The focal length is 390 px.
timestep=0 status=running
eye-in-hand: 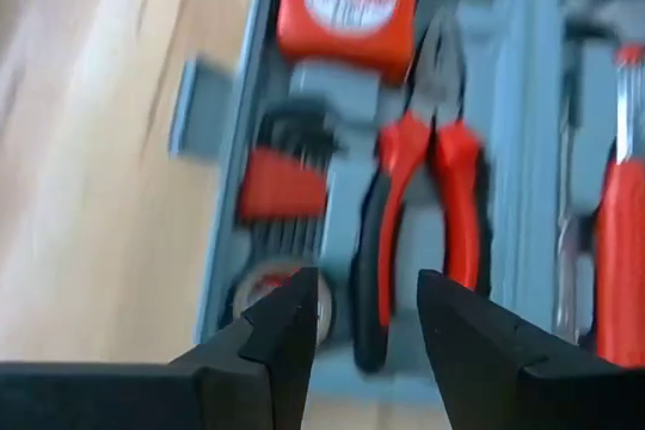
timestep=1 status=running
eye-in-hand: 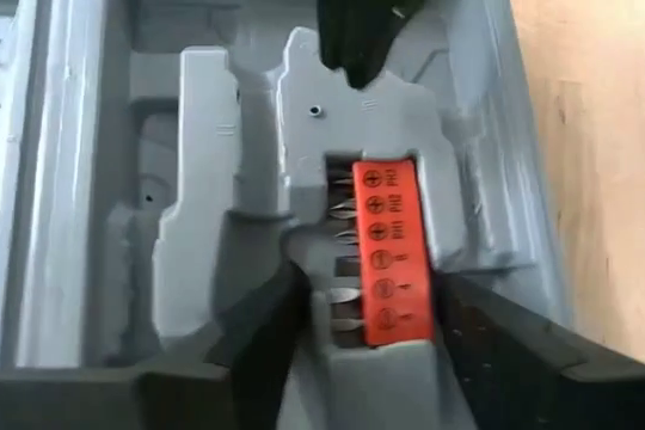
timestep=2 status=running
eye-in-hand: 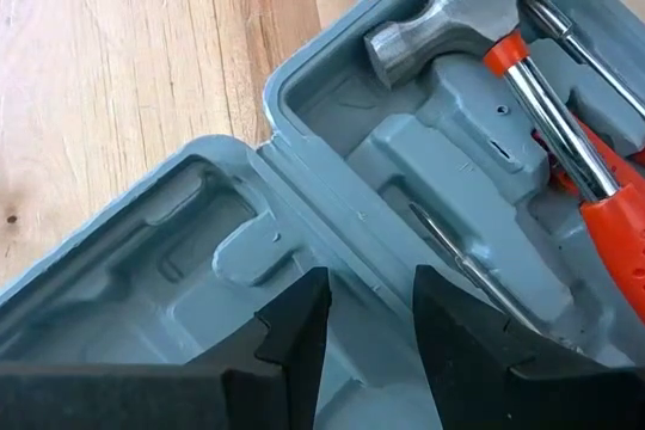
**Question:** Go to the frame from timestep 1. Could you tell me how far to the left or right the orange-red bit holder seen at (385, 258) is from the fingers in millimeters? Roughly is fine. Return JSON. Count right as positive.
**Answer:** {"right_mm": 3}

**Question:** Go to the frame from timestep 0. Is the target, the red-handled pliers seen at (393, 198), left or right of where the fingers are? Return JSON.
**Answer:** {"estimate": "right"}

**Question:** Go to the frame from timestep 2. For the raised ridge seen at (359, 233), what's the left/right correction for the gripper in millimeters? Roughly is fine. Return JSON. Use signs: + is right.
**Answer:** {"right_mm": -3}

